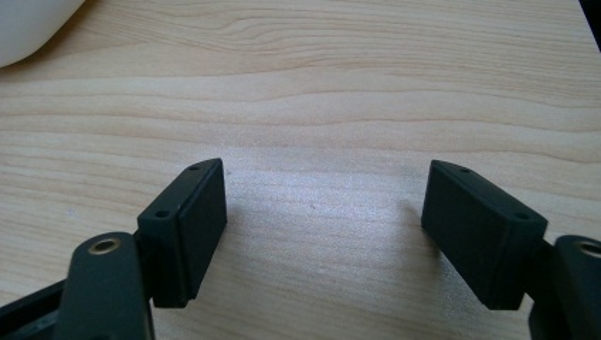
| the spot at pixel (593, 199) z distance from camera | 4.3 inches |
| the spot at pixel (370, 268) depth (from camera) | 3.8 inches |
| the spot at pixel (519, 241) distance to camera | 2.4 inches |
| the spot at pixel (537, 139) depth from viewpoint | 4.8 inches |
